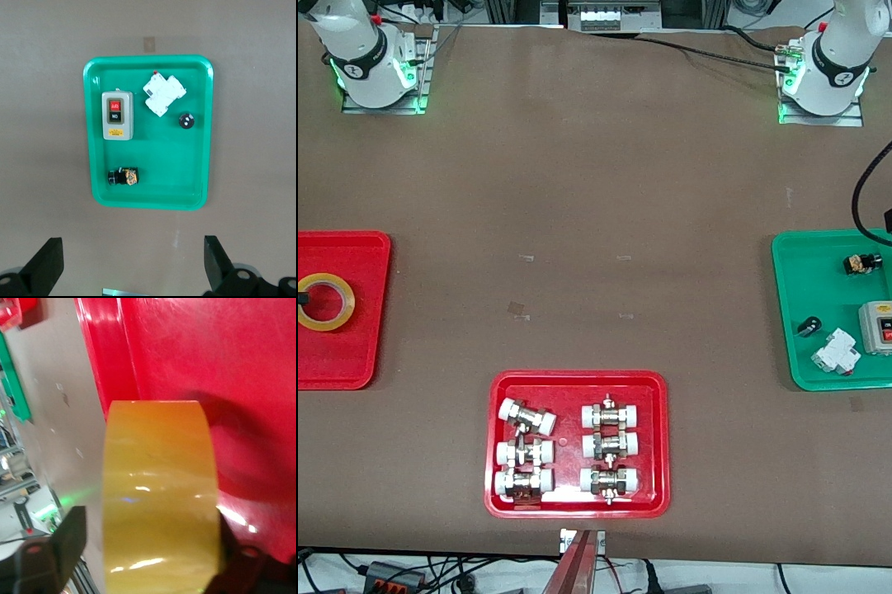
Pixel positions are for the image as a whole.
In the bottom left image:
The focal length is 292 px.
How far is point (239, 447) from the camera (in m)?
0.17
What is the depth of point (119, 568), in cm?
11.9
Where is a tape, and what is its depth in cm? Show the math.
Position in the image: (159, 488)
Edges: (103, 497), (216, 497)
Size in pixels = 216 - 103 = 113 px
Real size ≈ 4.8 cm
Distance = focal length * real size / size in pixels = 292 * 4.8 / 113 = 12.4 cm
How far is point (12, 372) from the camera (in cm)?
93.3
